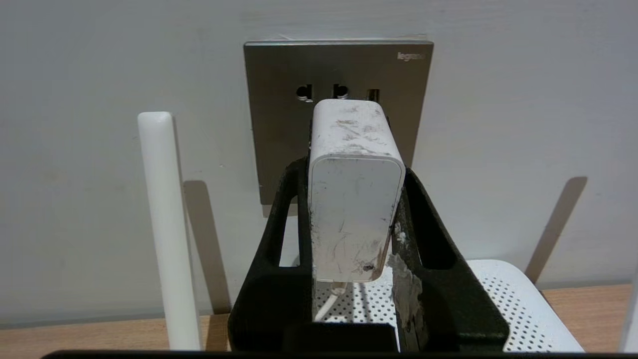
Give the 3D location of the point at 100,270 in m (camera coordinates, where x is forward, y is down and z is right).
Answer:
(0.227, 0.061, -0.153)

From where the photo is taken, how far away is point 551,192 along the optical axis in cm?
23.7

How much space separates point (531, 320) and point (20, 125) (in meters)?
0.315

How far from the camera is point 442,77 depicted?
7.27 inches

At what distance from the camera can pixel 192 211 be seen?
206 mm

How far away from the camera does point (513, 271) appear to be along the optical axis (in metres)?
0.235

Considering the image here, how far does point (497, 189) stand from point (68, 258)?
30.1 cm

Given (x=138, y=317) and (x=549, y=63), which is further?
(x=138, y=317)

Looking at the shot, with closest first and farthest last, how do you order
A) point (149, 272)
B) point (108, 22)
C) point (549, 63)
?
point (108, 22)
point (549, 63)
point (149, 272)

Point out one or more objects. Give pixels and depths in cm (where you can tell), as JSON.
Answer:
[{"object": "grey wall socket", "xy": [279, 124], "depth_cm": 17.2}, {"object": "white adapter", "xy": [354, 199]}]

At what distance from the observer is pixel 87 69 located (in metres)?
0.162

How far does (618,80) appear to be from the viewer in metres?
0.199

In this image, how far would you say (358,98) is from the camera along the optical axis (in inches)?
6.68

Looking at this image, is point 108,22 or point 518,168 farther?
point 518,168

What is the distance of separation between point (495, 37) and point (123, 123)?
8.24 inches

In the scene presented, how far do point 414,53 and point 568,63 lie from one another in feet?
0.338

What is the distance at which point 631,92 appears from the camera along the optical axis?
20.4cm

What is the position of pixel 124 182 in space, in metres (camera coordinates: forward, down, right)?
(0.193, -0.001, -0.116)
